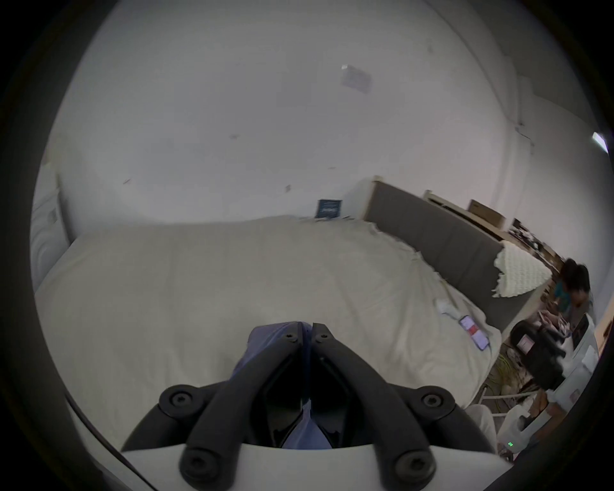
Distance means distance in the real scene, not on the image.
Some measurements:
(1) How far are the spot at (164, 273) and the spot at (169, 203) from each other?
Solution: 53.3 cm.
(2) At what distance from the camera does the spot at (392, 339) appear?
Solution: 44.2 cm.
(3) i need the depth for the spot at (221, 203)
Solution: 94.1 cm.
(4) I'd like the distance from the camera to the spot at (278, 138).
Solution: 87.6 cm.
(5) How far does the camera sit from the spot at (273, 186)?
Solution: 101.3 cm.
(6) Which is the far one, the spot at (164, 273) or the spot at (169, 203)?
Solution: The spot at (169, 203).
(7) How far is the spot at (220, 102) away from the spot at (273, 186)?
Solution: 57.2 cm.
